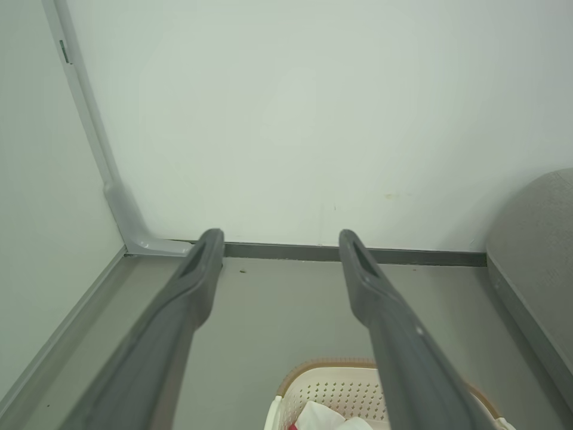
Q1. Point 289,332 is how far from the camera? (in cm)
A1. 61.0 cm

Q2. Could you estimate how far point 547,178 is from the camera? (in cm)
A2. 57.5 cm

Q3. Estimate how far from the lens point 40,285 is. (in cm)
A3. 46.6 cm

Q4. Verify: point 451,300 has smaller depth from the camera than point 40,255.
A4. no

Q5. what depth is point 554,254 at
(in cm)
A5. 50.8 cm

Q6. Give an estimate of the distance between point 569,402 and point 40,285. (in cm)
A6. 92.4 cm

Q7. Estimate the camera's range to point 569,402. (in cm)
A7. 45.5 cm

